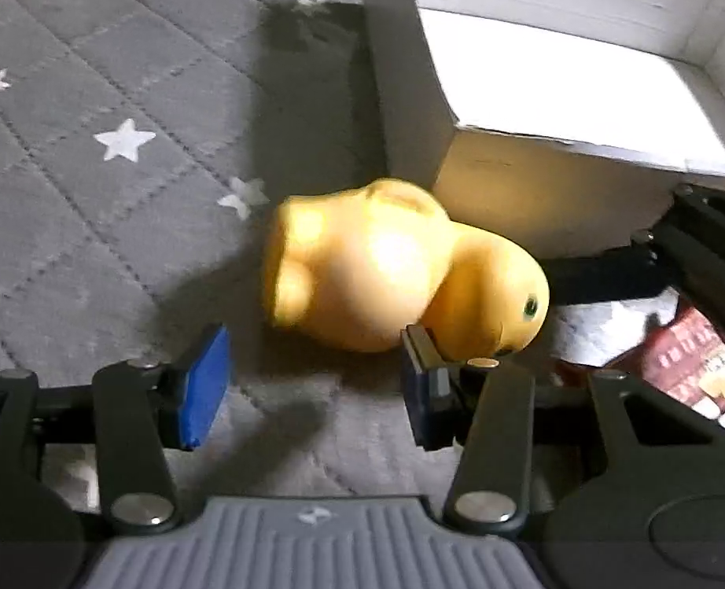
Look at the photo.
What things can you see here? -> There is a yellow toy animal, an open white box, a red packet and a grey star-patterned quilted cloth, with black gripper parts in front.
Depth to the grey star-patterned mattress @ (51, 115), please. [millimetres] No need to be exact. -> 230
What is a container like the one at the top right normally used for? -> Storing or carrying things
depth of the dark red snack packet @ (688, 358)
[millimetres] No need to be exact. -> 194
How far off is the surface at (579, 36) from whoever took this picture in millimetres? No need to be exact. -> 348
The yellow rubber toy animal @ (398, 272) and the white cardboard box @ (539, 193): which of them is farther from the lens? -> white cardboard box
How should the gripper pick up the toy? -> Open the jaws around its rounded body and squeeze gently, since it looks soft and could roll or slip.
